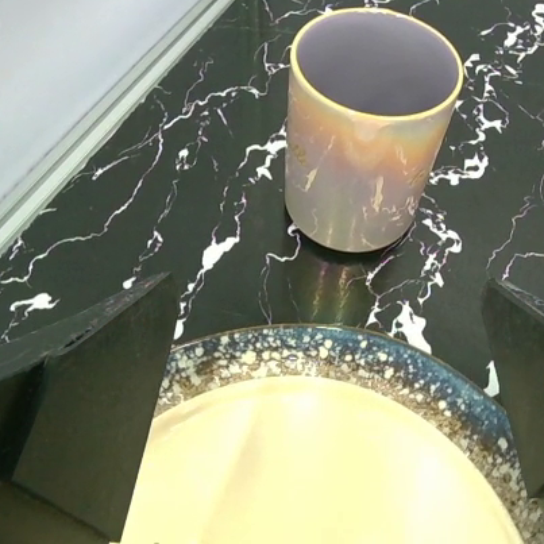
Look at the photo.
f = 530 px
### If you kept only the pixel columns with index above width / 2, would the part of the speckled grey plate at (378, 362) still be visible?
yes

### Suppose a robot must pull the mauve cup, not push it, so it lines up with the image centre. Which side of the mauve cup should the gripper hold, left or right?
left

